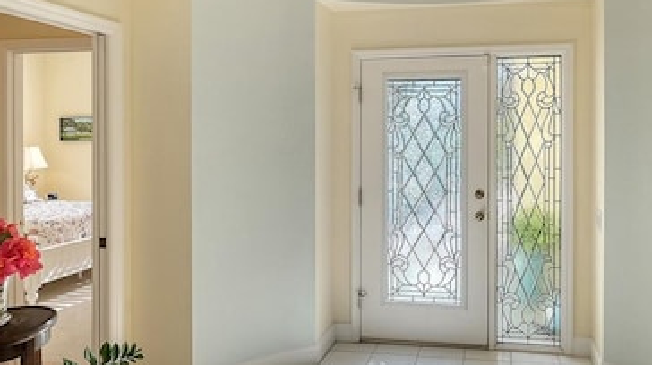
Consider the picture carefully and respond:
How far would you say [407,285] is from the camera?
358cm

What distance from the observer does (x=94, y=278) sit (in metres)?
2.97

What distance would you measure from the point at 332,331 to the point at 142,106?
1989mm

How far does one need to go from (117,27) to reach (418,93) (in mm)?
1859

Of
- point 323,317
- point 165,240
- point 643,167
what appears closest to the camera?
point 643,167

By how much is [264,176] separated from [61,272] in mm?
2915

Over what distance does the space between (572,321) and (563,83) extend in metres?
1.60

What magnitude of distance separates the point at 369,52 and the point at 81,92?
170 inches

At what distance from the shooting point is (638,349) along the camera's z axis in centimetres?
263

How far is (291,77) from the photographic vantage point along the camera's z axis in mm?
3101

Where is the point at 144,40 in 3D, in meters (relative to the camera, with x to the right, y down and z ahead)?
(-0.96, -0.79, 2.82)

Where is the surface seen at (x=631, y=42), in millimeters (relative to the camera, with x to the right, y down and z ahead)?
(1690, -771, 2435)

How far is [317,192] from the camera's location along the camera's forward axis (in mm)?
3315

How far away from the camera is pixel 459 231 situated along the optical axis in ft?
11.1

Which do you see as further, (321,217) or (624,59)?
(321,217)

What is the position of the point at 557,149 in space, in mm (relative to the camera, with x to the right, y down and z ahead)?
(1565, -218, 3112)

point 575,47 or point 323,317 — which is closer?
point 575,47

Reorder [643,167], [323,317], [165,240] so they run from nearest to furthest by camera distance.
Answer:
[643,167]
[165,240]
[323,317]

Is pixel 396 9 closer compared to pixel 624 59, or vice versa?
pixel 624 59

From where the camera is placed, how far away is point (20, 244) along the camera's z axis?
5.51ft

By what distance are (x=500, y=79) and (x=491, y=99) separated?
0.51ft

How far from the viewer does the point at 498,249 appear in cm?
332

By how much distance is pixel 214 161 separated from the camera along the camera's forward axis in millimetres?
2909
